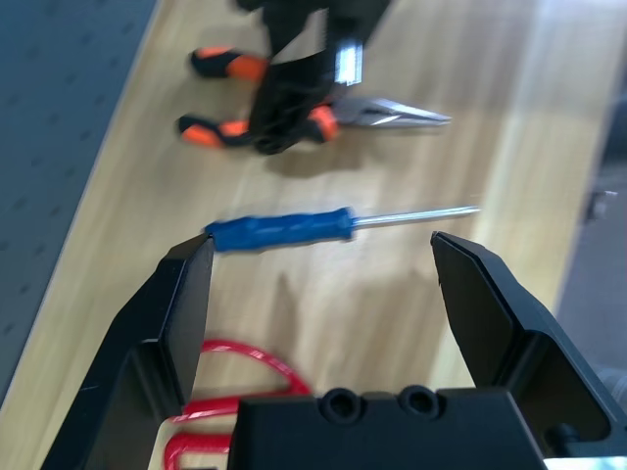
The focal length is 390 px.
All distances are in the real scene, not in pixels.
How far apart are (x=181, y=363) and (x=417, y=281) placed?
0.510 feet

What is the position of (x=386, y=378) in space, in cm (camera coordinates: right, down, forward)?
(4.1, 7.9, 21.4)

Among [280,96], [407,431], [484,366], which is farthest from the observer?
[280,96]

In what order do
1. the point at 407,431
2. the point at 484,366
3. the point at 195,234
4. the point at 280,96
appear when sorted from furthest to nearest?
the point at 195,234
the point at 280,96
the point at 484,366
the point at 407,431

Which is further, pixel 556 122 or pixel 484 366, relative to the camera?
pixel 556 122

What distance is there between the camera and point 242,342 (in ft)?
0.766

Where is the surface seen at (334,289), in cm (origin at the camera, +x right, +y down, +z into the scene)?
(1.2, 3.0, 22.5)

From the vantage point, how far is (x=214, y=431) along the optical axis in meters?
0.229

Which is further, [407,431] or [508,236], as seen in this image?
[508,236]

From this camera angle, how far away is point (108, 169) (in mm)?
258

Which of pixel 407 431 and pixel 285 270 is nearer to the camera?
pixel 407 431

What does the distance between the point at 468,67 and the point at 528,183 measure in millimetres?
77

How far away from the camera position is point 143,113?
26.0 centimetres

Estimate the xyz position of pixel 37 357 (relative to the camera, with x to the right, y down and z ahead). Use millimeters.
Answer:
(-178, 78, 247)

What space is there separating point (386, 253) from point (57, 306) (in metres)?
0.214

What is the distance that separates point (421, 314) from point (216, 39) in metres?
0.220

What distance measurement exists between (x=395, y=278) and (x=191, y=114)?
0.555ft

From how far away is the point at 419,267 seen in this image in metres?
0.217

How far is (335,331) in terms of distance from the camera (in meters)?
0.223

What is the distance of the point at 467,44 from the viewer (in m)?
0.227

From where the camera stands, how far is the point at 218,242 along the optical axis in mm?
228

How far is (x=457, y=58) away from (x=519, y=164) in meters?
0.073

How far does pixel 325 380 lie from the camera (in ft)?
0.724
